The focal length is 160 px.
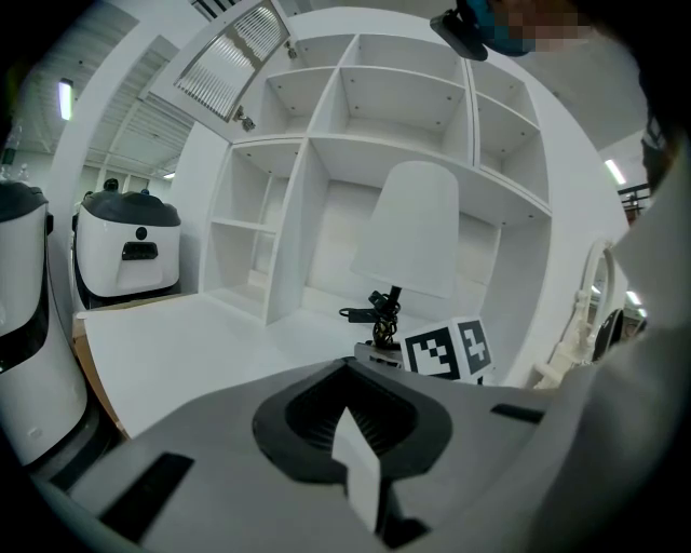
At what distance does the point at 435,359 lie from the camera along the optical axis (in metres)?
0.14

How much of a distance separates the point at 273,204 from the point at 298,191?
308mm

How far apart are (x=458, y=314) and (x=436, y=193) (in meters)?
0.55

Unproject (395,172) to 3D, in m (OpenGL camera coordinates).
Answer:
(0.072, 0.150, -0.202)

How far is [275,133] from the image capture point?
50.9 cm

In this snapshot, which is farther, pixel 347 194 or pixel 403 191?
pixel 347 194

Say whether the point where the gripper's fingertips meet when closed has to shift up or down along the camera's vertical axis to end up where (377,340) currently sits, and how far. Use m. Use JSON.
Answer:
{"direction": "down", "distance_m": 0.051}

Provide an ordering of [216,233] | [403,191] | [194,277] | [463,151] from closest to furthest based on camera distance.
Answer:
[403,191] < [463,151] < [216,233] < [194,277]

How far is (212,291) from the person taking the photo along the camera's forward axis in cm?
47.7

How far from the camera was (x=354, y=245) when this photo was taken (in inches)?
23.37

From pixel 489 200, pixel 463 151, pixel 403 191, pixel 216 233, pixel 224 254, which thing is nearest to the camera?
pixel 403 191

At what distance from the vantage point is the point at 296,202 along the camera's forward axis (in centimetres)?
38.6

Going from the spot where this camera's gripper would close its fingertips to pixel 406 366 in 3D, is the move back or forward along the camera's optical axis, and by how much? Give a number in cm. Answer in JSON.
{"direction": "forward", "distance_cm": 4.7}

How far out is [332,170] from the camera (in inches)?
19.09

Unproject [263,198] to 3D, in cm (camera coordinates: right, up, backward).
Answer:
(-33.8, 33.2, -60.1)

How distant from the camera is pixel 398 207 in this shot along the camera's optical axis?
0.626 feet

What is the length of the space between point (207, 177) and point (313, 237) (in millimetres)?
828

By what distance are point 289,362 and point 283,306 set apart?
209 mm

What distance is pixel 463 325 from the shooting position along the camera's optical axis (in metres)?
0.14

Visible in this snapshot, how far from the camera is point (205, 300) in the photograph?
1.371 feet

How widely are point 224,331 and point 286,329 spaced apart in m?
0.16

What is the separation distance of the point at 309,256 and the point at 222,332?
1.206ft

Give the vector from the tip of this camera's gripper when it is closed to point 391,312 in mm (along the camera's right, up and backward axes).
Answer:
(66, -3, -140)

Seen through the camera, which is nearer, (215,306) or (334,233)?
(215,306)

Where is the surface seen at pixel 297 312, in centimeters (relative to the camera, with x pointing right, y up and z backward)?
(-16.5, -12.2, -54.6)

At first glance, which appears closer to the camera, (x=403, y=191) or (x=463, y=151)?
(x=403, y=191)

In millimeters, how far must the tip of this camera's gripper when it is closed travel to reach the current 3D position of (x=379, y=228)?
154
